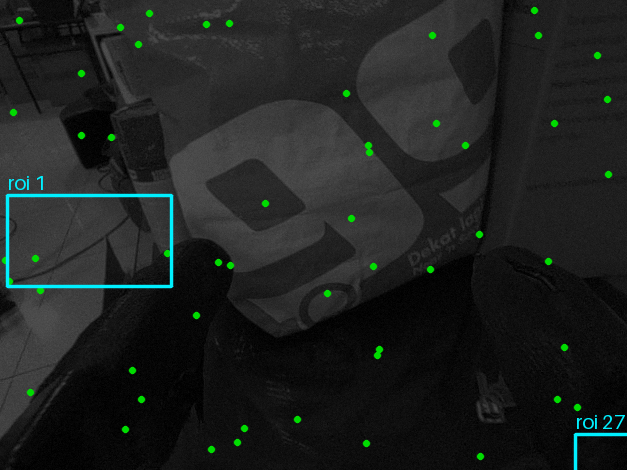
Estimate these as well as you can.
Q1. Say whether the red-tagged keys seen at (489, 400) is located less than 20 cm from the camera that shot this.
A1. No

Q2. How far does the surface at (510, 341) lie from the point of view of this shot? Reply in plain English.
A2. 8.1 cm from the camera.

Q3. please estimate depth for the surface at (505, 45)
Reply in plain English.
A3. The depth is 33.7 cm.

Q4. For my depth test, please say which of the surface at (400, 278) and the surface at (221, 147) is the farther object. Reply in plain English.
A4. The surface at (400, 278) is further.

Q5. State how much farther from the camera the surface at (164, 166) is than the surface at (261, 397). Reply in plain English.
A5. My estimate is 5.5 cm.

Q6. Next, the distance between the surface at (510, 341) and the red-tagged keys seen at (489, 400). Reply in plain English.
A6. I'd say 28.0 cm.

